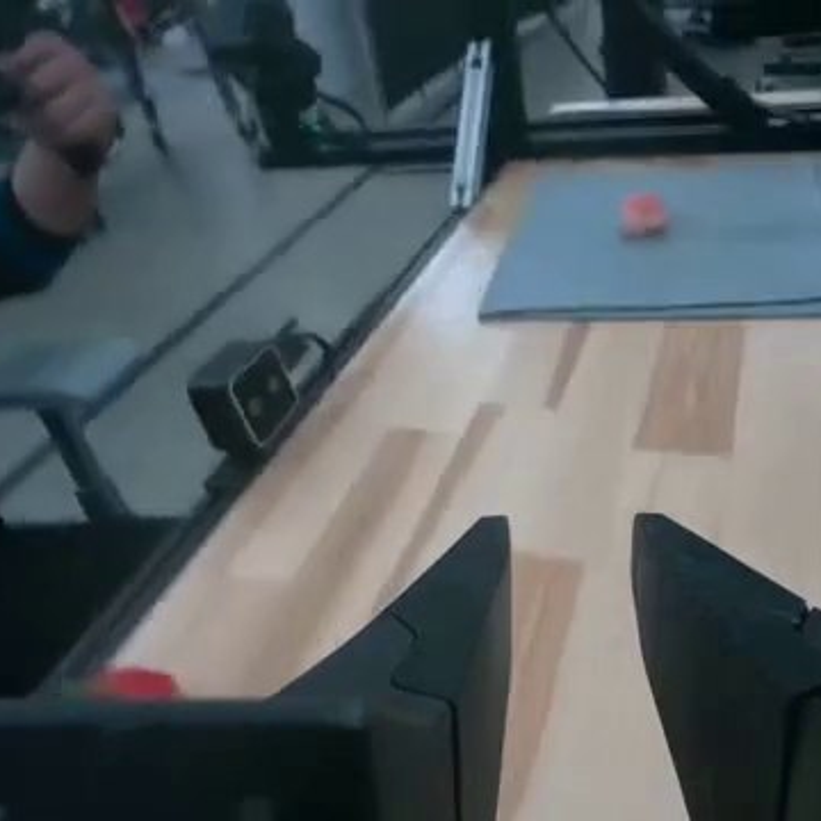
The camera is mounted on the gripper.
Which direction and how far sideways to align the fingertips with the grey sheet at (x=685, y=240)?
0.117 m right
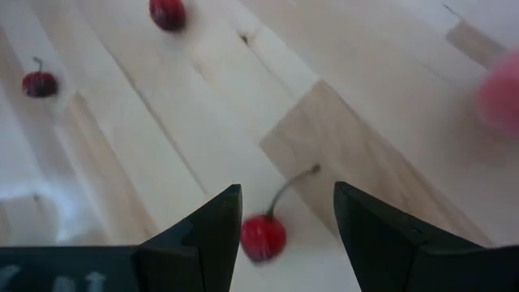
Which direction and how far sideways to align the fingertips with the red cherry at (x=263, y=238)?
0.010 m left
